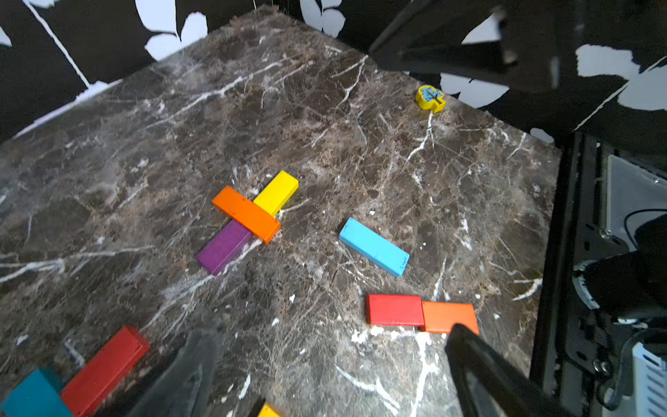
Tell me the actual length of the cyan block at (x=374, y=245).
It's about 8.7 centimetres long.
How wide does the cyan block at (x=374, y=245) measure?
Something like 3.2 centimetres.
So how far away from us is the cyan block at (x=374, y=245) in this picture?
It's 29.1 centimetres away.
